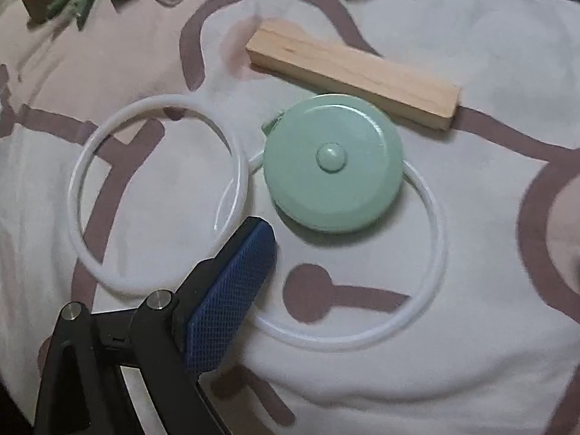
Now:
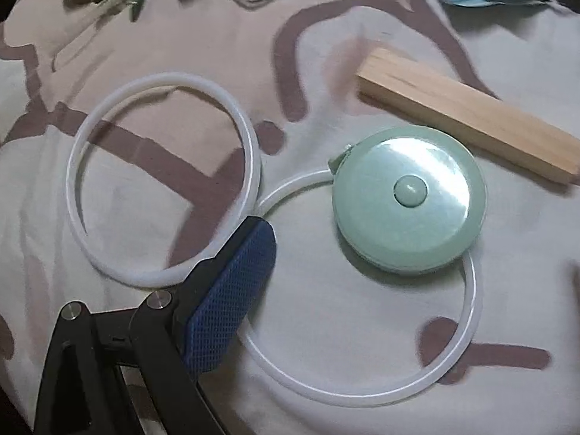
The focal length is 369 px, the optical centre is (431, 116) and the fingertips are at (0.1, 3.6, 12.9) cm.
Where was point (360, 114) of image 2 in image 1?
[251, 80]
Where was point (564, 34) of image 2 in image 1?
out of view
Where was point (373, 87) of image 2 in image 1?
[259, 57]
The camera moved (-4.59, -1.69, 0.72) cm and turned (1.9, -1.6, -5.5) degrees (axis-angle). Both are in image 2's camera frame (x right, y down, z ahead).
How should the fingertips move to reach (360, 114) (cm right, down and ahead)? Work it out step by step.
Match in image 1: (251, 80)
Lens distortion: too large to triangulate
Estimated depth: about 14.0 cm
Right of the camera = (x - centre x) * depth / focal length = (360 - 431) * 14.0 / 369 = -2.7 cm
Down from the camera = (y - centre y) * depth / focal length = (114 - 116) * 14.0 / 369 = -0.1 cm
From the fingertips = (right, down, depth) - fingertips = (-2.7, -0.1, 14.0) - (0.1, 3.6, 12.9) = (-2.8, -3.7, 1.1) cm
Between the fingers? no
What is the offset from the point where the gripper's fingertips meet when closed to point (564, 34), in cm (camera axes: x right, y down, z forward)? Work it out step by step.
Match in image 1: out of view, so can't triangulate
Estimated depth: about 19.3 cm
Right of the camera: about 7.4 cm
Down from the camera: about -4.6 cm
From the fingertips = (right, down, depth) - fingertips = (7.4, -4.6, 19.3) - (0.1, 3.6, 12.9) = (7.3, -8.2, 6.4) cm
Between the fingers? no
